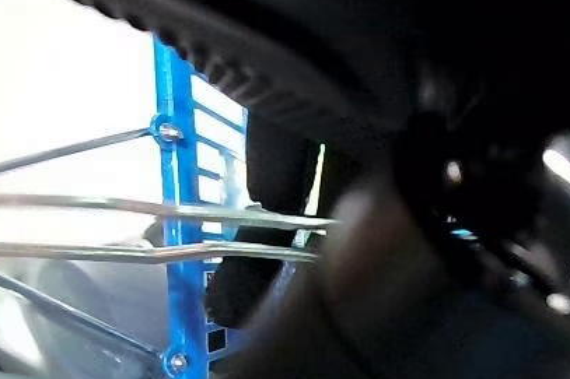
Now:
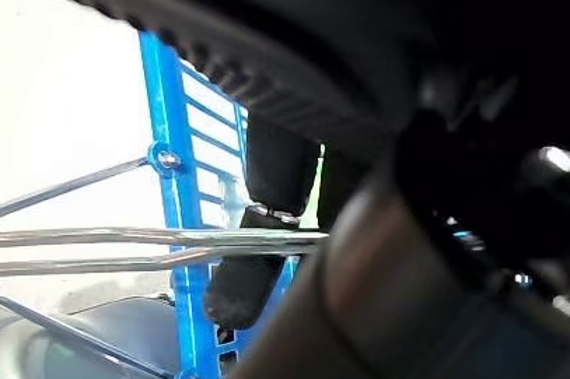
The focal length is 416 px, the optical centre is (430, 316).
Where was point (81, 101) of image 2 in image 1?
[43, 59]
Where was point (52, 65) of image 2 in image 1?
[12, 22]
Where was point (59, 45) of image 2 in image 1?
[19, 2]
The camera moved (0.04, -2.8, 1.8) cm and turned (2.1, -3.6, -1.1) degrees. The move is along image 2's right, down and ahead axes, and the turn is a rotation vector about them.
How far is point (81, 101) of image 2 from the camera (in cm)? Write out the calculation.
Same point in image 1: (43, 59)
Lens distortion: too large to triangulate
Depth ≈ 40.5 cm
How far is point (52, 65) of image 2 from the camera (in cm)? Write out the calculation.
Same point in image 1: (12, 22)
Lens distortion: too large to triangulate
Depth ≈ 39.5 cm
